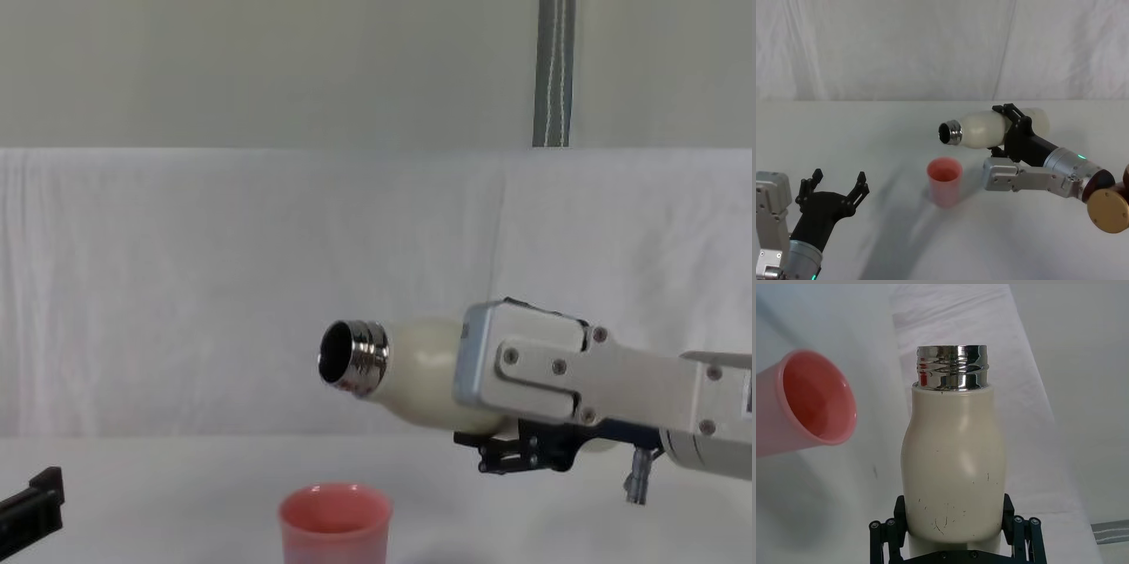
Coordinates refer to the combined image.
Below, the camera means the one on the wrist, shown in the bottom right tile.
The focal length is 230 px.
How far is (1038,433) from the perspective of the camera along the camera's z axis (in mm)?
494

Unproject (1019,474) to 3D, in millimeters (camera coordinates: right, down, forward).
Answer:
(158, 101, 485)

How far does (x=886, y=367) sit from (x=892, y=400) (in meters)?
0.075

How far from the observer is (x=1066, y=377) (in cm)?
72.5

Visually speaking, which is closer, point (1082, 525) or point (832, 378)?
point (832, 378)

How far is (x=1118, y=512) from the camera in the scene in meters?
0.616

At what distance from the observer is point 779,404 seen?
0.420 feet

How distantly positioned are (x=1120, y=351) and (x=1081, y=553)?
604 mm

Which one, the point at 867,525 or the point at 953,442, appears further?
the point at 867,525

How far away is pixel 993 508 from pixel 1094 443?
67.6 centimetres

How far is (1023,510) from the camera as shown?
1.539 ft

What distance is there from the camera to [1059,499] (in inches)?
17.96

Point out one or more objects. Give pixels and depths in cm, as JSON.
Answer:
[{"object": "cup lid", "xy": [809, 403], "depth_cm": 18.7}, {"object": "thermos", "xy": [953, 470], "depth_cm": 12.0}]

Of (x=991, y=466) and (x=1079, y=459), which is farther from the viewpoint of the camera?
(x=1079, y=459)

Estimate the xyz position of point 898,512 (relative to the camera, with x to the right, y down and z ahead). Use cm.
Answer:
(-3.1, 5.6, 15.1)

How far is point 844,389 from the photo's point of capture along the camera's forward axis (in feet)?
0.601

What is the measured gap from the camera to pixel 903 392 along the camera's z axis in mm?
534

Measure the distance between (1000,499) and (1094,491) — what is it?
0.651 metres
